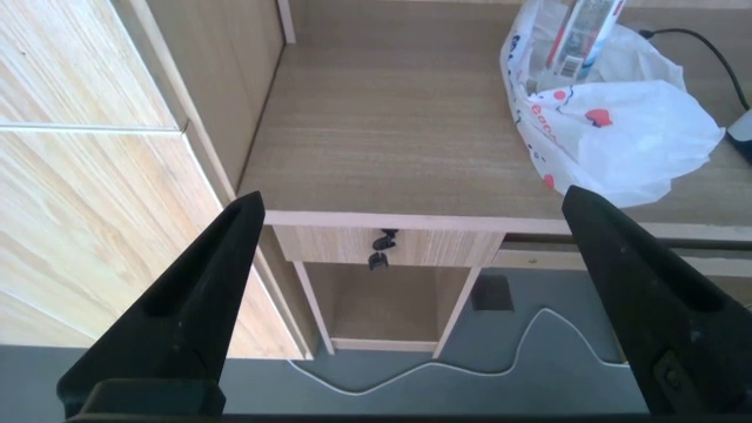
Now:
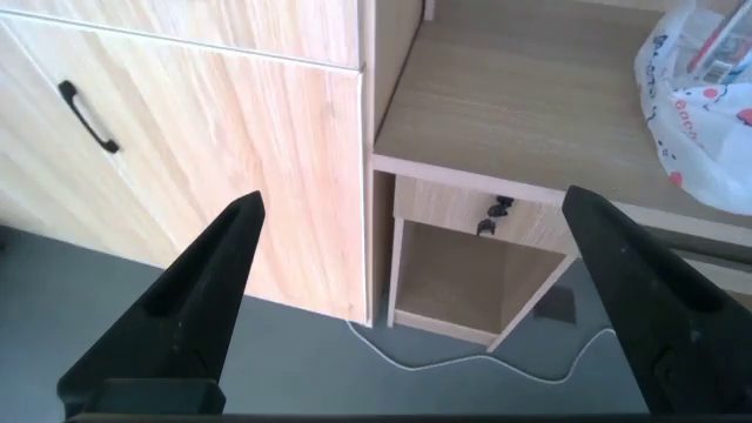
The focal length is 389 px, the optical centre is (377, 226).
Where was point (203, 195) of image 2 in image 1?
[71, 272]
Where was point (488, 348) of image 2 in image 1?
[433, 354]
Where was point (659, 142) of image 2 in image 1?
[529, 146]
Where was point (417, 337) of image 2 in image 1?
[362, 359]
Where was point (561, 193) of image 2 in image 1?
[442, 217]
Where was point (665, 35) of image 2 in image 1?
[518, 36]
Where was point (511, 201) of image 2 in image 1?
[395, 232]
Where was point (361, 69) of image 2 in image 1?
[183, 128]
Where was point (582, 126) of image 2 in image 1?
[456, 137]
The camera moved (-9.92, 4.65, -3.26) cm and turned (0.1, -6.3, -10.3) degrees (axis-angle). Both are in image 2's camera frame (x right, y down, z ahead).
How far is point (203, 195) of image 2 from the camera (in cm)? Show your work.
In image 1: (71, 272)
Lens distortion: small
Corrected for the turn = (71, 272) rotated by (-0.1, 6.3, 10.3) degrees = (132, 222)
Disparity in x = 132 - 203 = -71 px
Pixels from centre = 132 - 377 = -245 px
Depth = (focal length · move right - pixels from centre · move ahead) / disparity = (389 · (-9.92) - (-245) · (-3.26)) / (-71) = (-3858.88 - 798.7) / (-71) = -4657.58 / (-71) = 65.6 cm
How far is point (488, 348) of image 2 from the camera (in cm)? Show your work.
In image 1: (433, 354)
Lens distortion: small
Corrected for the turn = (433, 354) rotated by (-0.1, 6.3, 10.3) degrees = (453, 369)
Disparity in x = 453 - 488 = -35 px
Pixels from centre = 453 - 377 = 76 px
Depth = (focal length · move right - pixels from centre · move ahead) / disparity = (389 · (-9.92) - 76 · (-3.26)) / (-35) = (-3858.88 - (-247.76)) / (-35) = -3611.12 / (-35) = 103.2 cm
